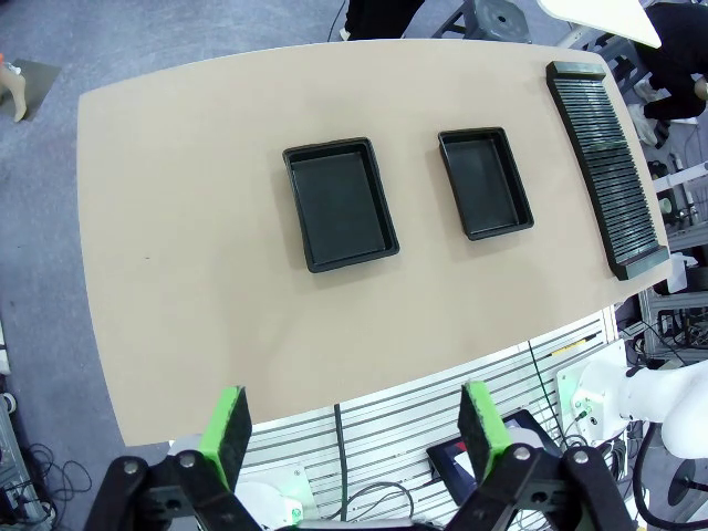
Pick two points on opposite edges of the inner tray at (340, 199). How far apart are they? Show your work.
Actual size ≈ 18.9 cm
Opposite edges: (326, 143), (354, 263)
Apparent size = sqrt((354 - 326)^2 + (263 - 143)^2) = 123 px
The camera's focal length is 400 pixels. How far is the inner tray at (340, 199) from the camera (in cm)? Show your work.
Depth = focal length * actual size / apparent size = 400 * 18.9 / 123 = 61.5 cm
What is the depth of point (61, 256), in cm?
126.1
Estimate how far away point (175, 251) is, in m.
0.549
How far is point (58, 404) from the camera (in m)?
1.207
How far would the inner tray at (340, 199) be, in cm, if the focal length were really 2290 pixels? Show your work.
Depth = focal length * actual size / apparent size = 2290 * 18.9 / 123 = 351.9 cm
